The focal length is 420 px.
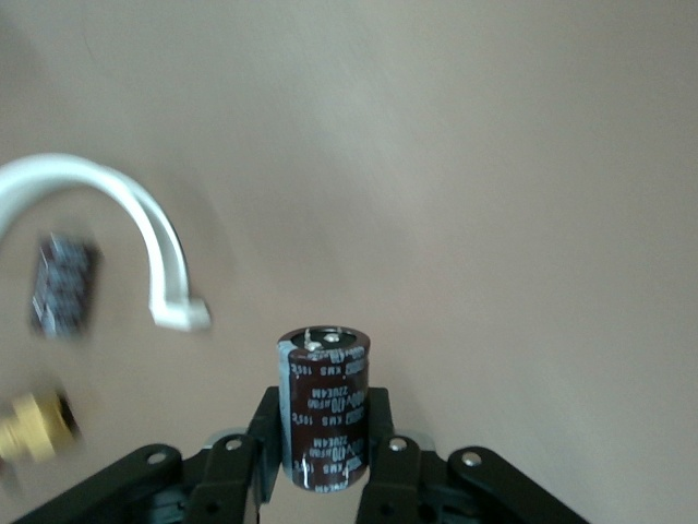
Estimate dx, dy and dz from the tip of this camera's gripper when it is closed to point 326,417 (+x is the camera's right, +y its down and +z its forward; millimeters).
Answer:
(3, -17, -38)

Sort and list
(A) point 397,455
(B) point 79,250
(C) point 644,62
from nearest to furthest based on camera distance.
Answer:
(A) point 397,455
(C) point 644,62
(B) point 79,250

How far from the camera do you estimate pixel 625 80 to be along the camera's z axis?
9.46 inches

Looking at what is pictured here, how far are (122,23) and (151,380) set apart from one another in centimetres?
24.0

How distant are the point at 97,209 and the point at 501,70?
0.275m

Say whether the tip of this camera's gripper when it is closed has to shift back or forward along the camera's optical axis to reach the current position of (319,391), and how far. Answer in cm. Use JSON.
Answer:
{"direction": "back", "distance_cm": 4.0}

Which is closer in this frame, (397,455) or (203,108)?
(397,455)

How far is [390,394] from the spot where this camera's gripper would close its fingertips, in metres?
0.103

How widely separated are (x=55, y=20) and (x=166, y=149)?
123mm

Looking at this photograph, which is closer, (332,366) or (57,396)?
(332,366)

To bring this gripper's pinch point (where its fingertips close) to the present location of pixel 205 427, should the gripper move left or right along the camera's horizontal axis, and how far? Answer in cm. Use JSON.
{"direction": "left", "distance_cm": 8.6}

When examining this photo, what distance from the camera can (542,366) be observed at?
0.248 metres

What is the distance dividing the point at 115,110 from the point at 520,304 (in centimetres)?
29.1

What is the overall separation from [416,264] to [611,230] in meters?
0.114

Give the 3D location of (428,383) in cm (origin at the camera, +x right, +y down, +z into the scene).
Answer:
(4.6, 7.1, 25.7)

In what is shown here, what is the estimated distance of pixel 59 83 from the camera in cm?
28.8

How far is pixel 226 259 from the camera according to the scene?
0.897 ft

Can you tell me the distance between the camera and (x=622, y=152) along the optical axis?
0.791 ft

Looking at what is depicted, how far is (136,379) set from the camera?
0.283 m

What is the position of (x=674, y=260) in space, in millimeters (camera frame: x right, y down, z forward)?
(183, -4, 238)

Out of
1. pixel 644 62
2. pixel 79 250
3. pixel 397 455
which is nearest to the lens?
pixel 397 455

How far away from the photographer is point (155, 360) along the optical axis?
281mm

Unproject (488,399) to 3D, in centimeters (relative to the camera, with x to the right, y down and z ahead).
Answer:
(8.1, 7.9, 25.3)

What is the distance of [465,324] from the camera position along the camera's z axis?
0.833 ft

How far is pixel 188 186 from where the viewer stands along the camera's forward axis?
27.6 centimetres

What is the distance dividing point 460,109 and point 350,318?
0.143m
